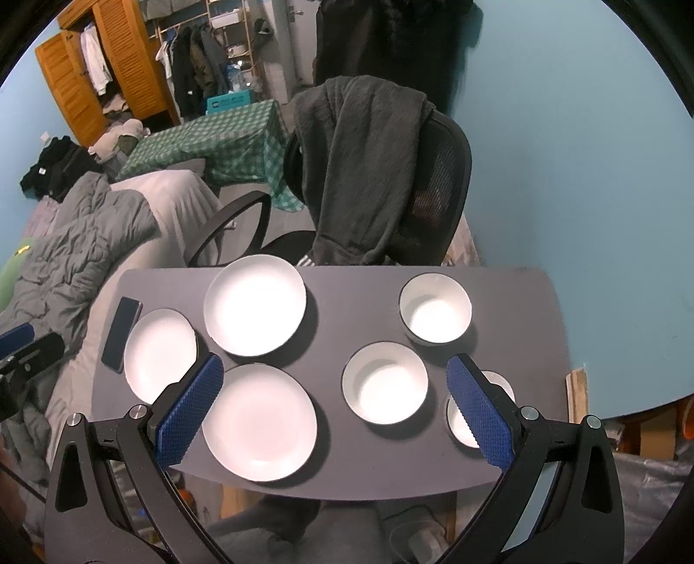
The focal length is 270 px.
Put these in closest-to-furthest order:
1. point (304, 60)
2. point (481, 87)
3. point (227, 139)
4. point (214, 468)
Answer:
1. point (214, 468)
2. point (481, 87)
3. point (227, 139)
4. point (304, 60)

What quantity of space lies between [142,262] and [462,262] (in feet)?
3.735

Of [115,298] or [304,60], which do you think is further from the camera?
[304,60]

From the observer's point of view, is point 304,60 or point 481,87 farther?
point 304,60

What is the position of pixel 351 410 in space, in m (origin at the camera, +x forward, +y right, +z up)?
(0.316, 0.019, -0.166)

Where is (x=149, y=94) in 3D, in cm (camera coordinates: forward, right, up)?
(127.9, -144.7, 144.7)

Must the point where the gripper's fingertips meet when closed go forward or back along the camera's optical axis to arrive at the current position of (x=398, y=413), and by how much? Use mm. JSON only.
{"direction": "forward", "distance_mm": 196}

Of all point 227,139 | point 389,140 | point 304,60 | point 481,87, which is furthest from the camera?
point 304,60

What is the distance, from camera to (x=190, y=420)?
2.94 inches

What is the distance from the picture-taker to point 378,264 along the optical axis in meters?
0.615

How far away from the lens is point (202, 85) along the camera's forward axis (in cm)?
130.7

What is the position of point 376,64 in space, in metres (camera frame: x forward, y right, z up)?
(0.646, 0.127, 0.702)

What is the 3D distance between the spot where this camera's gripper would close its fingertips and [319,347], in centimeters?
26.1

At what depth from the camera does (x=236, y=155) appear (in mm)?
1310

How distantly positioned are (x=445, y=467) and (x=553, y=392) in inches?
9.37

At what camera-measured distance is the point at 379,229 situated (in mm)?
544

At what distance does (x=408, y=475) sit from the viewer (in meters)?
0.299

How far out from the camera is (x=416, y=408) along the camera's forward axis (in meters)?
0.311

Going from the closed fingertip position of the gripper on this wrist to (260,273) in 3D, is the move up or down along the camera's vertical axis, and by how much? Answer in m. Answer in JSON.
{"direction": "up", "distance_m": 0.051}

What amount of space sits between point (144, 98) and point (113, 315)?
203.6cm

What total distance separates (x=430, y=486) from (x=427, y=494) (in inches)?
0.54

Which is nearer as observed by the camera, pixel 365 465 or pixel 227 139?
pixel 365 465

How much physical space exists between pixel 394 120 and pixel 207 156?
4.264ft

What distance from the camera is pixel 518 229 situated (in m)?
0.540

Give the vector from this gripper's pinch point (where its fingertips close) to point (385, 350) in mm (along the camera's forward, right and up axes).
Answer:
(228, 67, -59)

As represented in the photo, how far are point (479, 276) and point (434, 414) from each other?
246mm

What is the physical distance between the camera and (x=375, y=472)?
1.000ft
